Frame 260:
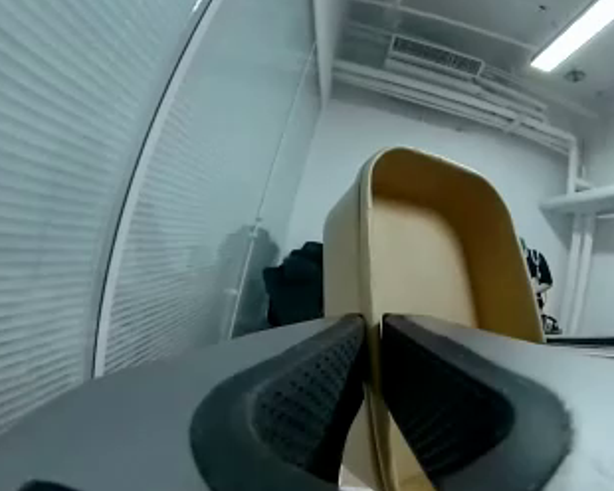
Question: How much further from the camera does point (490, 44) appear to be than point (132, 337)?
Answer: ~4.1 ft

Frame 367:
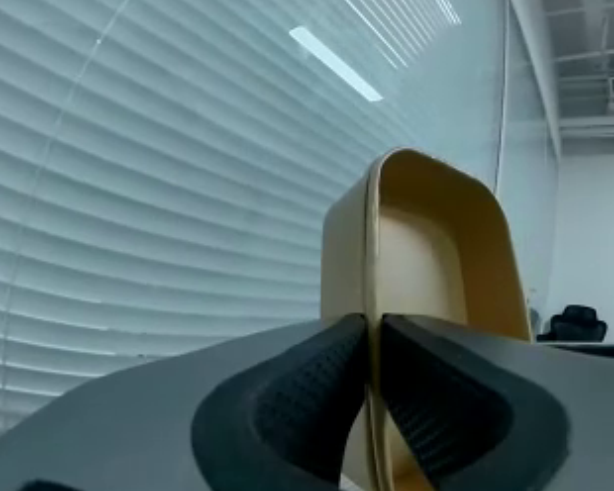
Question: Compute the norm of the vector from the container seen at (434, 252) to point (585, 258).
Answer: ~9.8 ft

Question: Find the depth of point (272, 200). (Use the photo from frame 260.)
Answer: ~6.2 ft

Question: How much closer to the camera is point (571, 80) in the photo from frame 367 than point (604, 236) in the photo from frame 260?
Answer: 1.1 ft

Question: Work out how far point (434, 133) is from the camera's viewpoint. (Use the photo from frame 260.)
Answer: ~8.9 ft

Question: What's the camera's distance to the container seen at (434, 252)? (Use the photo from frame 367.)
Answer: ~0.5 ft

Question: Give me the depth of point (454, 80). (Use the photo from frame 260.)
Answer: ~7.1 ft

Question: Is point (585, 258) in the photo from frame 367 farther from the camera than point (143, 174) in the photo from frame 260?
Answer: Yes

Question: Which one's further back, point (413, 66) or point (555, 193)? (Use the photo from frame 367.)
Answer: Point (555, 193)

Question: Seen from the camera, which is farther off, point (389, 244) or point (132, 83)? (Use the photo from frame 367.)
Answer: Point (132, 83)

